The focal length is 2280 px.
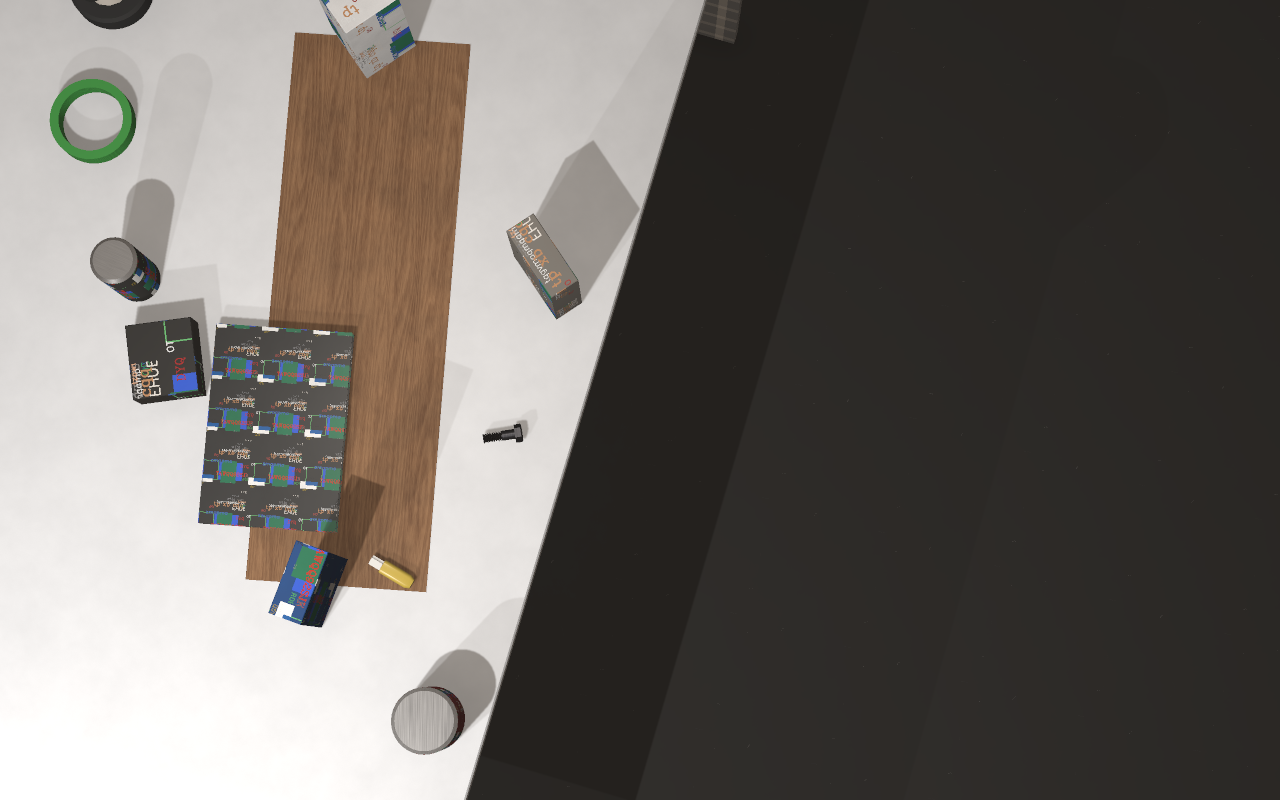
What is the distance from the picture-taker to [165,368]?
2.628 metres

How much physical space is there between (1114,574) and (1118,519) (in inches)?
3.41

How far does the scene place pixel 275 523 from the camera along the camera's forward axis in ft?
8.652

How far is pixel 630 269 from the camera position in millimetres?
3635

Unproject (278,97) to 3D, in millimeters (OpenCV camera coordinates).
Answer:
(-429, -359, 2714)

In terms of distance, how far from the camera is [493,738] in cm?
354.9

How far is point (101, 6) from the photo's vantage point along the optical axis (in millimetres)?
2691

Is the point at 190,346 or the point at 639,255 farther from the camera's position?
the point at 639,255

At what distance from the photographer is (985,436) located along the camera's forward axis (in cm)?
360.3

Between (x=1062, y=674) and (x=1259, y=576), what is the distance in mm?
347

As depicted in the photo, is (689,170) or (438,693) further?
(689,170)

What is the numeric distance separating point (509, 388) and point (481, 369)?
0.131 ft

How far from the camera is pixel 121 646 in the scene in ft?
8.655

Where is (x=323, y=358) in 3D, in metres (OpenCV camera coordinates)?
(-0.368, -0.048, 2.660)

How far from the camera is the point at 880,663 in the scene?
3562 mm

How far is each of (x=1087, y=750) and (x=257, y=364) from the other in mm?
1558
